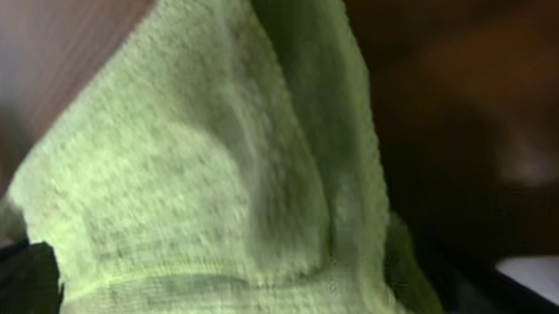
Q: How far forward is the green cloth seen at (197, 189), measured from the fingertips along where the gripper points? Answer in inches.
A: 1.2in
